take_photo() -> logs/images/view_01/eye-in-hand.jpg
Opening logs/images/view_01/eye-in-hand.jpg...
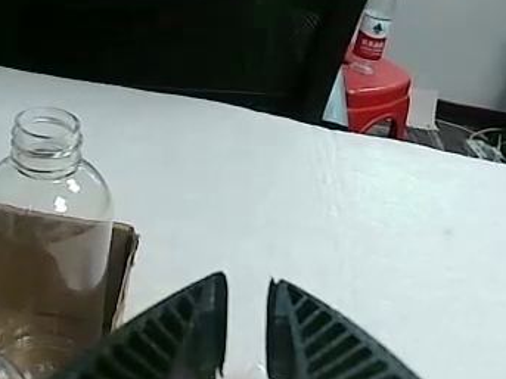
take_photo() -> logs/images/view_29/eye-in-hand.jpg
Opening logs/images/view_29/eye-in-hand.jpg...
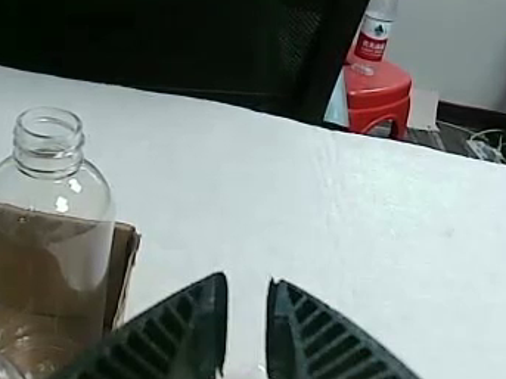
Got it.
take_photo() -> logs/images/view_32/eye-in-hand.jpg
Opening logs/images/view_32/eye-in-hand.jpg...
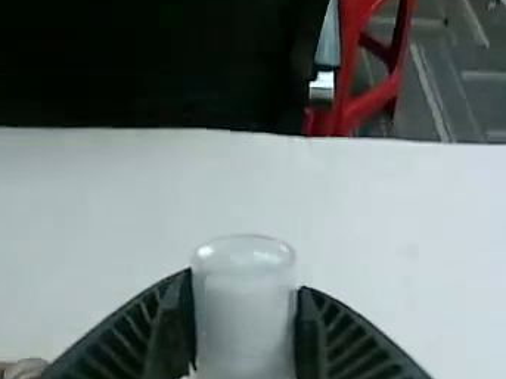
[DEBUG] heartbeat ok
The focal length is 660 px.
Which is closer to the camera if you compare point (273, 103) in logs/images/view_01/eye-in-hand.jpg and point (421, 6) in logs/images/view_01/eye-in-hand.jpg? Point (273, 103) in logs/images/view_01/eye-in-hand.jpg
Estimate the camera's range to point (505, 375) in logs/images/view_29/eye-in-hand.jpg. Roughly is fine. 32 cm
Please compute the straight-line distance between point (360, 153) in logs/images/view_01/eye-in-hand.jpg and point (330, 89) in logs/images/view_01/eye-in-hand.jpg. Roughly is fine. 27 cm
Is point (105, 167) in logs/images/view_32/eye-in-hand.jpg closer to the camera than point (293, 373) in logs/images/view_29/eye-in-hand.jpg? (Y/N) N
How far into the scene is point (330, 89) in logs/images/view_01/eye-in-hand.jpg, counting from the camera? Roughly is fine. 72 cm
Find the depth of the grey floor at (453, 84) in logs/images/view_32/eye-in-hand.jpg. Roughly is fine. 168 cm
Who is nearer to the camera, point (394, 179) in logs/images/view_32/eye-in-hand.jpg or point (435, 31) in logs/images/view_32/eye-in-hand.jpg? Point (394, 179) in logs/images/view_32/eye-in-hand.jpg
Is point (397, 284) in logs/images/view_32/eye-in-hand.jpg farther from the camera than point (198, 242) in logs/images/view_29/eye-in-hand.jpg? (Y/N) Y
